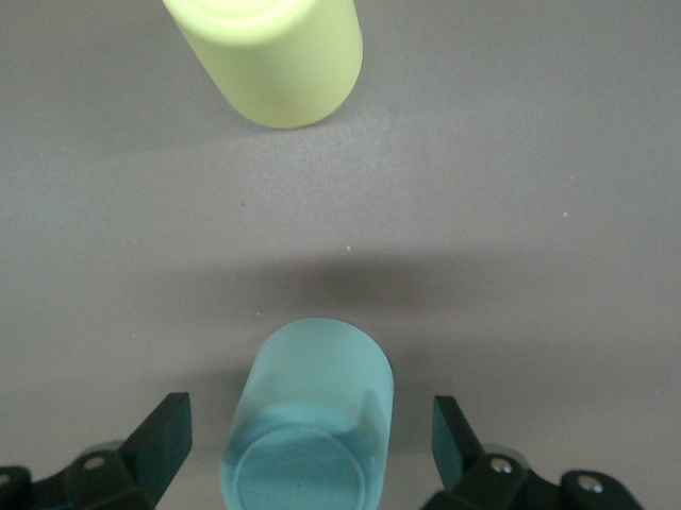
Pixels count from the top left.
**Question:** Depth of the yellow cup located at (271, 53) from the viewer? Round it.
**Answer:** The depth is 13 cm.

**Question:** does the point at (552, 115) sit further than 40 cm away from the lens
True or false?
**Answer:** false

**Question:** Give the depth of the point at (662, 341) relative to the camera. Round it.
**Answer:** The depth is 21 cm.

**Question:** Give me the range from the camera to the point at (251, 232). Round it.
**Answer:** About 21 cm from the camera.

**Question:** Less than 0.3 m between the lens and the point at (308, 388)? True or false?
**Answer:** true

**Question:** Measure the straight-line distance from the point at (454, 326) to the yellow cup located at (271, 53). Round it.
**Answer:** I'd say 15 cm.

